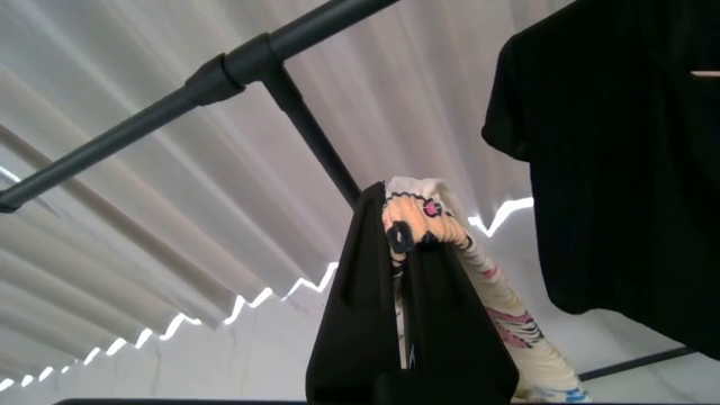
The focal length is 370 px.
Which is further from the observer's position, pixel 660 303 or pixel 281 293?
pixel 281 293

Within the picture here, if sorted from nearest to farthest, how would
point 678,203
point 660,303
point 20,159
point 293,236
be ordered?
1. point 678,203
2. point 660,303
3. point 20,159
4. point 293,236

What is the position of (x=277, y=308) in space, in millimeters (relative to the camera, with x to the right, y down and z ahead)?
(-353, 455, 1630)

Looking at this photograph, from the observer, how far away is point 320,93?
1.037 meters

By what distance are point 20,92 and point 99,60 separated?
0.767 ft

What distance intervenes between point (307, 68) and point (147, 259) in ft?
2.996

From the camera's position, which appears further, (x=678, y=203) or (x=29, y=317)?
(x=29, y=317)

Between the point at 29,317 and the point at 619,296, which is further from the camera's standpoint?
the point at 29,317

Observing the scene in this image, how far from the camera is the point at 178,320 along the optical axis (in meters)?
1.782

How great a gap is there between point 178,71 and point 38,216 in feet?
2.335

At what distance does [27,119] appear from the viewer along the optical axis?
0.956m

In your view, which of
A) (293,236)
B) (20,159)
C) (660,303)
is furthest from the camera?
(293,236)

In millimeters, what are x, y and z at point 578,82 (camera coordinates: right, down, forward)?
(272, -152, 443)

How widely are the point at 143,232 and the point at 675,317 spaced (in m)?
1.488

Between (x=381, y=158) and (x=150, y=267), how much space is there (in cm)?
94.3

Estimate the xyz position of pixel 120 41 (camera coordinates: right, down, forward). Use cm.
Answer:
(-56.9, -40.2, 87.2)

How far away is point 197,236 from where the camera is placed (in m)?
1.392

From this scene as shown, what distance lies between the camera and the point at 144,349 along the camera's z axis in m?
1.803

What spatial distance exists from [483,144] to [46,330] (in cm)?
204.9

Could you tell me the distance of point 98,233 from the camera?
120.2 cm

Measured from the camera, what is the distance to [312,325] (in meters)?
1.489

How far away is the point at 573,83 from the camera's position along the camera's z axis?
448 millimetres

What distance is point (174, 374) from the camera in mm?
1640
